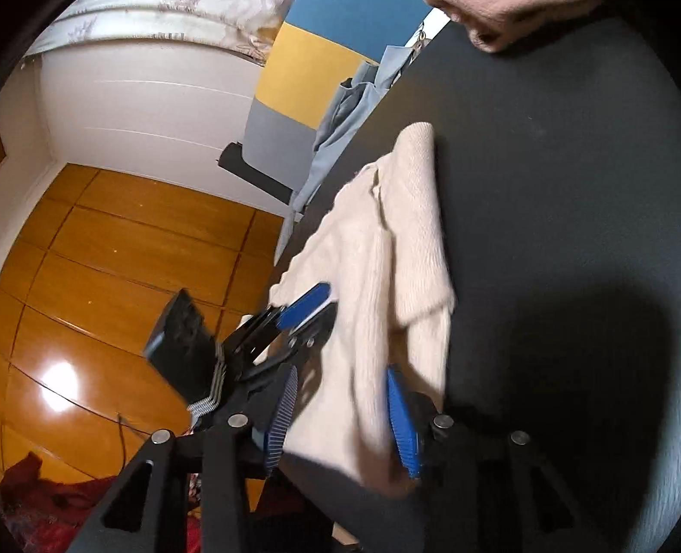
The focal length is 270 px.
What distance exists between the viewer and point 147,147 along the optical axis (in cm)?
124.2

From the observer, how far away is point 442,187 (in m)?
0.165

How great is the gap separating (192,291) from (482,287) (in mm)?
1496

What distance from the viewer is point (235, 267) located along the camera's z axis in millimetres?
1510

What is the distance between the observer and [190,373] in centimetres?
15.4

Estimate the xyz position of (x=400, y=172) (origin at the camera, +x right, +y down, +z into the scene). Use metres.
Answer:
(0.042, -0.074, 0.175)

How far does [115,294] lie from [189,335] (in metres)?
1.448

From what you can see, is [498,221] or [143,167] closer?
[498,221]

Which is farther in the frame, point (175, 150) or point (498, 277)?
point (175, 150)

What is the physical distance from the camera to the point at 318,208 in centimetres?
50.6

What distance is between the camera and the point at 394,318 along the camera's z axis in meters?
0.141

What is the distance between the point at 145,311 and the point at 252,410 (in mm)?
1465

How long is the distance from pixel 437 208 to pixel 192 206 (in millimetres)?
1804

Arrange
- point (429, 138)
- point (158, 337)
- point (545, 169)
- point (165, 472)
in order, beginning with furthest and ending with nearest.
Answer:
point (429, 138), point (158, 337), point (545, 169), point (165, 472)

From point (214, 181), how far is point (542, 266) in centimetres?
184.1

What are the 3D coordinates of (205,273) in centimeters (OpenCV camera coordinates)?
(-77.7, -2.9, 139.9)

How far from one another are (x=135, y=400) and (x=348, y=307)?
54.17 inches

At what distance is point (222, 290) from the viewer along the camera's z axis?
1.402 meters

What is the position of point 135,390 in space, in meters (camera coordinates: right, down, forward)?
(-1.020, 0.537, 0.927)

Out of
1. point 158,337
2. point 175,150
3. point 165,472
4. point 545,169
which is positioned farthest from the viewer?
point 175,150

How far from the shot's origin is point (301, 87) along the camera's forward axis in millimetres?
820

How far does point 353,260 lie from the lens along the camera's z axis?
189 millimetres

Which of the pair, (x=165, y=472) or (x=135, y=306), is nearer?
(x=165, y=472)
